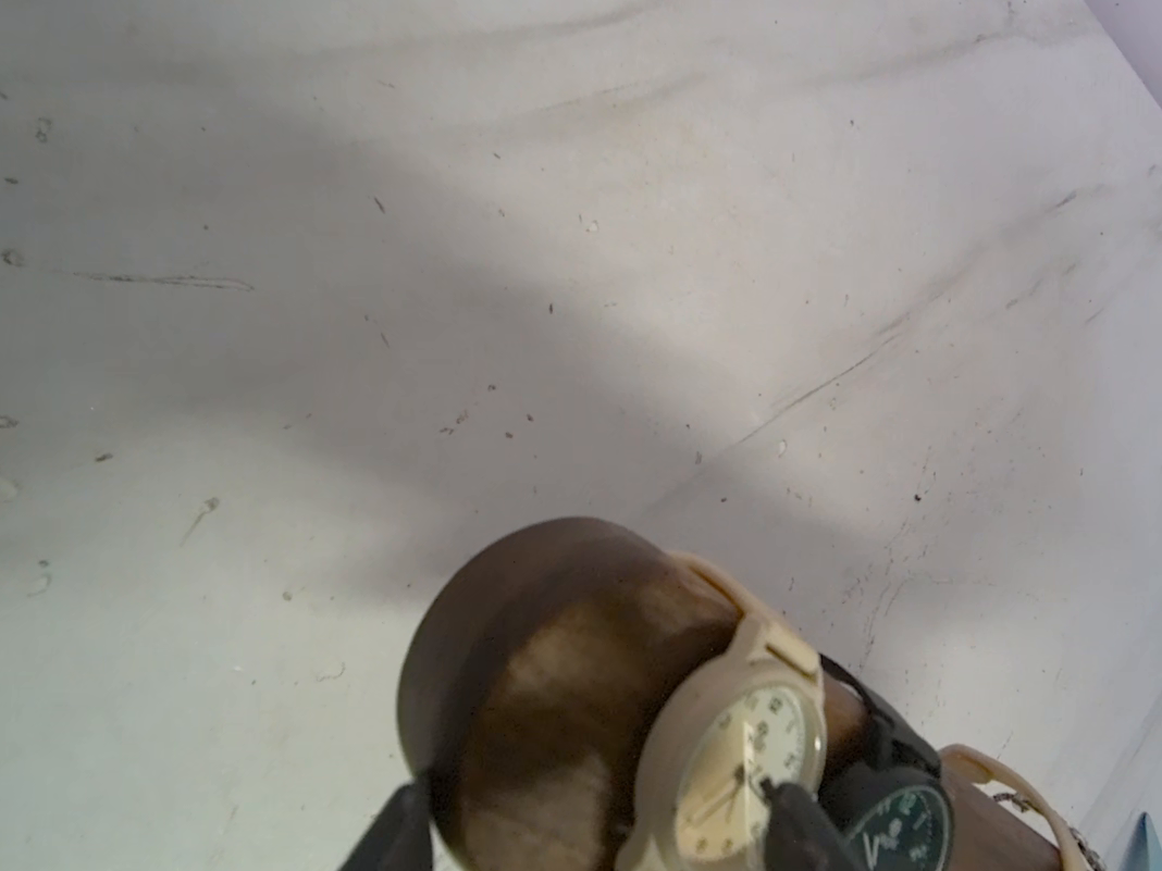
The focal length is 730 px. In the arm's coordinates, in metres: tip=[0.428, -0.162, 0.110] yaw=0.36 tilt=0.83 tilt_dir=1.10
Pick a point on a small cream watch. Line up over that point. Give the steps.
Small cream watch: pixel (739, 734)
Where the gripper would land: (610, 825)
Gap right in the picture ≈ 0.011 m
Gap up in the picture ≈ 0.012 m
Picture right, in the arm's axes = (cos(yaw), sin(yaw)) = (cos(0.36), sin(0.36)) = (0.936, 0.352)
Picture up, in the arm's axes = (-sin(yaw), cos(yaw)) = (-0.352, 0.936)
Move = gap right × picture right + gap up × picture up = 0.011 × (0.936, 0.352) + 0.012 × (-0.352, 0.936) = (0.006, 0.015) m
New position = tip + move = (0.428, -0.162) + (0.006, 0.015) = (0.434, -0.147) m
Length of the move = √(0.006² + 0.015²) = 0.016 m
Lined up before moving (within 0.02 m)? 0.016 < 0.02, so yes
